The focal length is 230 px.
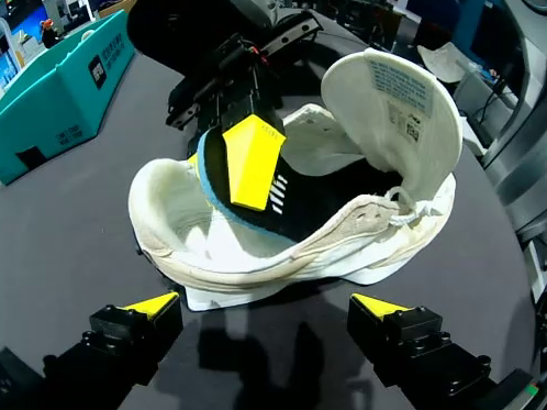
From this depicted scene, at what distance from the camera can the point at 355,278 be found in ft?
0.60

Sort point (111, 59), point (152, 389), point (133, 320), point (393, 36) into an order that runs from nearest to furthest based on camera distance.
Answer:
point (133, 320) → point (152, 389) → point (111, 59) → point (393, 36)

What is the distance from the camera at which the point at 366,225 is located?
0.365 ft

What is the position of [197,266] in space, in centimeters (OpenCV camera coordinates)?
(-3.9, 3.1, 11.1)

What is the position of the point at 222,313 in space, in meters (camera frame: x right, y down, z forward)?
(-0.043, 0.090, 0.176)

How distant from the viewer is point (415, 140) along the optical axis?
3.78 inches

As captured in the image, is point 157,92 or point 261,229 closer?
point 261,229

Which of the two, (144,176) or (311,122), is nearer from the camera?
(144,176)

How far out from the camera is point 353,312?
0.10 metres

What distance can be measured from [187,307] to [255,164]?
0.14 m

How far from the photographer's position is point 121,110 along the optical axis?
0.31 meters

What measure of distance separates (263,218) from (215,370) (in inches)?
5.52

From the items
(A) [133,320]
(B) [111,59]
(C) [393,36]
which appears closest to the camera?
(A) [133,320]

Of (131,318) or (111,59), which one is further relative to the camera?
(111,59)

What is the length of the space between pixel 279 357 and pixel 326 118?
0.18 meters

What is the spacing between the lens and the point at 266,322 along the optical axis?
174mm

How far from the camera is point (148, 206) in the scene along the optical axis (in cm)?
9.7

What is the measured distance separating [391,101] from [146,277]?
22.9 cm

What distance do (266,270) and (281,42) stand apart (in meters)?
0.13

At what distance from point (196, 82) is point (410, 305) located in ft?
0.86

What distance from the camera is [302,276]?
0.420 feet

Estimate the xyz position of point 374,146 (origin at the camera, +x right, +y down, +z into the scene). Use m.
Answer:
(0.062, -0.037, 0.133)

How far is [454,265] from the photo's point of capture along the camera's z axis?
19.8 centimetres
